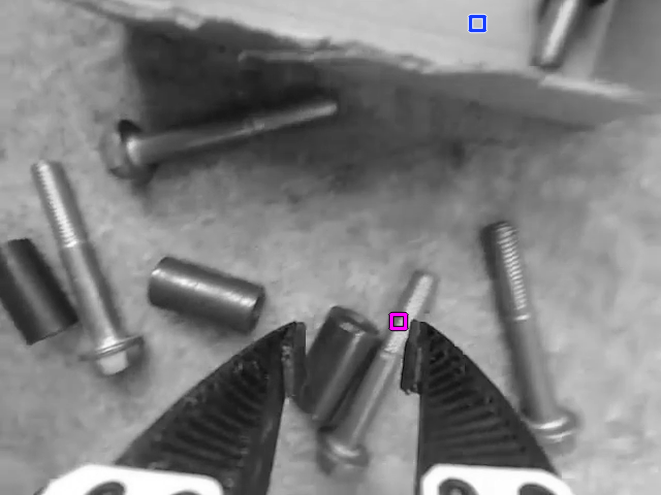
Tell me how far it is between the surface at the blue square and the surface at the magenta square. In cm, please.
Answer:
9.2
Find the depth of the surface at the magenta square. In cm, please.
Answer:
14.7
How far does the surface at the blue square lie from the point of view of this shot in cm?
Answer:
13.6
